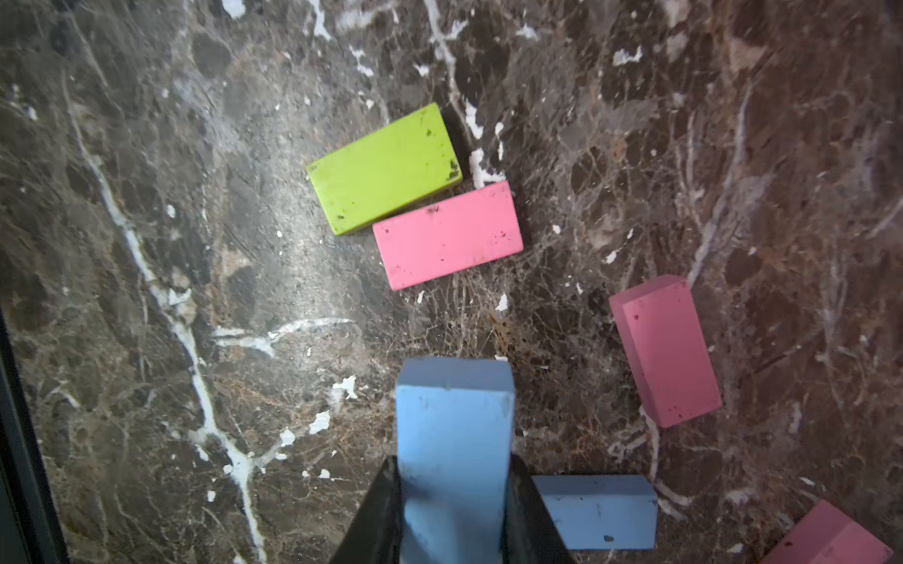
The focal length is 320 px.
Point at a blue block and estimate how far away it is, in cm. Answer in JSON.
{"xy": [453, 394], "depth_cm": 7.5}
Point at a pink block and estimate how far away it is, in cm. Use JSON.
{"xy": [462, 231], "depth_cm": 13.5}
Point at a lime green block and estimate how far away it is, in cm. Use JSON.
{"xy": [400, 165], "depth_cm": 13.1}
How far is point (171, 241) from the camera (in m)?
0.15
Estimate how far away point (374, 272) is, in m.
0.15
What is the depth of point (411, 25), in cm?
13.5
